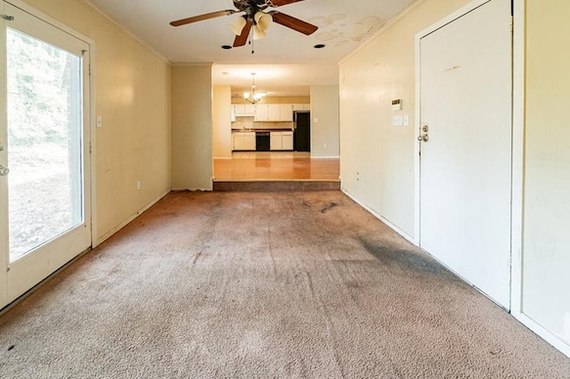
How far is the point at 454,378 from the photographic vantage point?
156cm

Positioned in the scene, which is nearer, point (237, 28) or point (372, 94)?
point (237, 28)

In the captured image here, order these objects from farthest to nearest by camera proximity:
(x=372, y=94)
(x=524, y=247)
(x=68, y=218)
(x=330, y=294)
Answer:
(x=372, y=94) → (x=68, y=218) → (x=330, y=294) → (x=524, y=247)

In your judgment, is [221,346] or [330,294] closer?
[221,346]

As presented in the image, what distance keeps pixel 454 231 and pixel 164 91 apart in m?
5.11

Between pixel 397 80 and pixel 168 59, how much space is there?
3962 millimetres

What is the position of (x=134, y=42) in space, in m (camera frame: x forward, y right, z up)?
(4.56, -1.89, 1.85)

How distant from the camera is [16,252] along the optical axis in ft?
7.65

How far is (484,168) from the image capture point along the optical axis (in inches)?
95.6

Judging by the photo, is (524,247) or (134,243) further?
(134,243)

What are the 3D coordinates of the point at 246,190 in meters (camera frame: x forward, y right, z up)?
(6.75, -0.71, -0.03)

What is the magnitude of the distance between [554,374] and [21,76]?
3.38 meters

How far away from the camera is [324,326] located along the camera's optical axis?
6.56ft

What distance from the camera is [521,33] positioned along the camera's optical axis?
2.04 meters

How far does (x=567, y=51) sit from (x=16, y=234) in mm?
3275

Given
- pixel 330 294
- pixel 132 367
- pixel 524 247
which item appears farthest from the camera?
pixel 330 294

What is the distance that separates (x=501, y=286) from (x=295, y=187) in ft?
15.4

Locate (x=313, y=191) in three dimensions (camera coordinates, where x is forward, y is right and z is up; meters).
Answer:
(6.66, 0.52, -0.05)

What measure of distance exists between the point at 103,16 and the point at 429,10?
309 cm

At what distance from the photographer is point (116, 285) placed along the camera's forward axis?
2.54m

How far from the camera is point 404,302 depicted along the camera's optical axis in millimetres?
2303

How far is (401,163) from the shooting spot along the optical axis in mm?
3842

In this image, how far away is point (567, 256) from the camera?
1.76 meters
